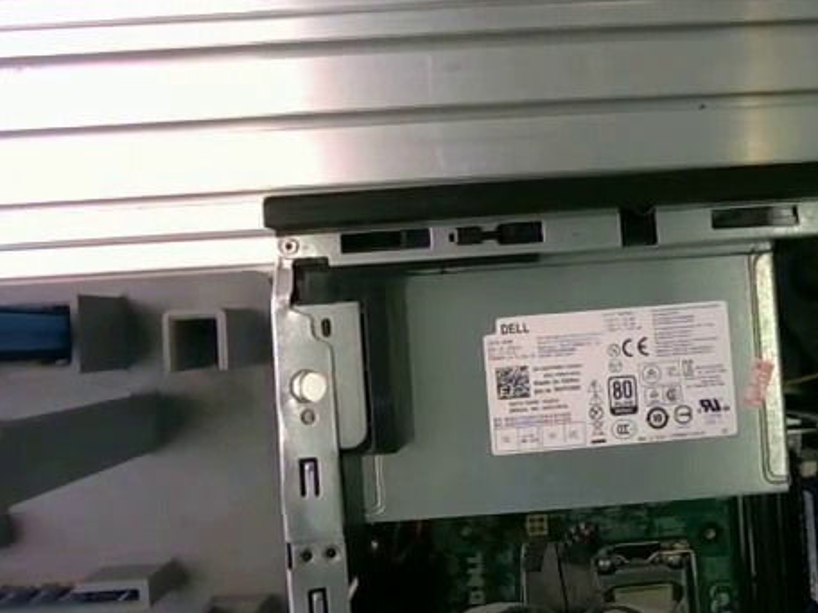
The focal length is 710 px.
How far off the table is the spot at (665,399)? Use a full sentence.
Relative to the table, the height of the spot at (665,399) is 154mm.
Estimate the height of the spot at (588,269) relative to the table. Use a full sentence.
Relative to the table, the height of the spot at (588,269) is 155mm.
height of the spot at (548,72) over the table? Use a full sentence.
The spot at (548,72) is 0mm above the table.
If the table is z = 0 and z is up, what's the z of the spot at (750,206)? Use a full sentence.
Measured up from the table, the spot at (750,206) is at 164mm.
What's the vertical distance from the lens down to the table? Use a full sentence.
The lens's height over the table is 376mm.
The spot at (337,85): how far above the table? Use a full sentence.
Relative to the table, the height of the spot at (337,85) is 0mm.
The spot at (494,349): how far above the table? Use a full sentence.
Relative to the table, the height of the spot at (494,349) is 154mm.
